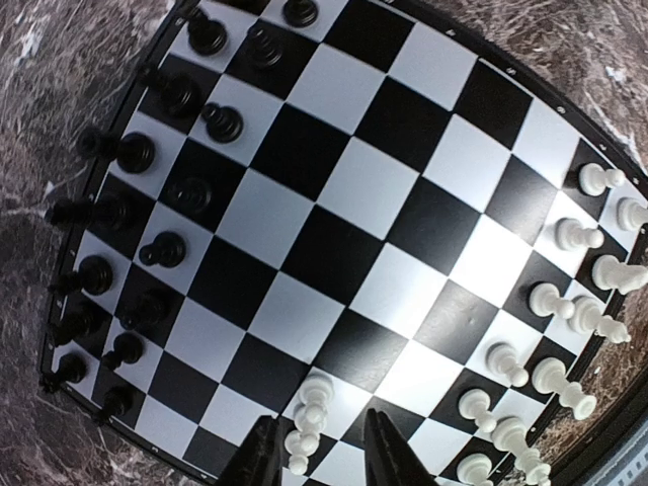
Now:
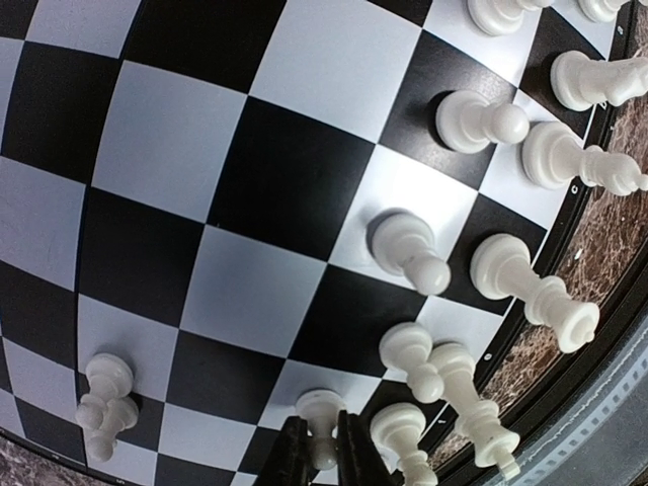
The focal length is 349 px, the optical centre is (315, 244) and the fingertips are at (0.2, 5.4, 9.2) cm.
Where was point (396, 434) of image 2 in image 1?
[474, 471]
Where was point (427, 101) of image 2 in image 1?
[528, 287]
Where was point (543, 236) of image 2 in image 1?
[574, 359]
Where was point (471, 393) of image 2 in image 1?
[524, 445]
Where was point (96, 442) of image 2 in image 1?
[300, 460]
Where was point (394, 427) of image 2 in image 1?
[473, 467]
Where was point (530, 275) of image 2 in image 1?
[564, 381]
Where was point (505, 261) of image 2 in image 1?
[552, 372]
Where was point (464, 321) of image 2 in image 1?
[523, 405]
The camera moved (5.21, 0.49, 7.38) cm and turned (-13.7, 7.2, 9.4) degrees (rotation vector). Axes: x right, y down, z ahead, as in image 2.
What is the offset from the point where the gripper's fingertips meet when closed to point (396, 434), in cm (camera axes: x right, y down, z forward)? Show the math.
Same point in image 1: (474, 471)
Lens distortion: too large to triangulate
Estimated depth: about 10.0 cm
Right of the camera: about 2.6 cm
Down from the camera: about 6.2 cm
Offset = (right, down, depth) - fingertips = (2.6, 6.2, 10.0) - (0.2, 5.4, 9.2) = (2.4, 0.8, 0.8) cm
Is that point where the fingertips would close? maybe
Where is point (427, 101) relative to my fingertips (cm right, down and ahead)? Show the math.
Same point in image 1: (528, 287)
Lens distortion: too large to triangulate
Estimated depth: about 7.6 cm
Right of the camera: about 2.7 cm
Down from the camera: about -3.4 cm
Offset = (right, down, depth) - fingertips = (2.7, -3.4, 7.6) - (0.2, 5.4, 9.2) = (2.5, -8.8, -1.6) cm
Is that point where the fingertips would close? no
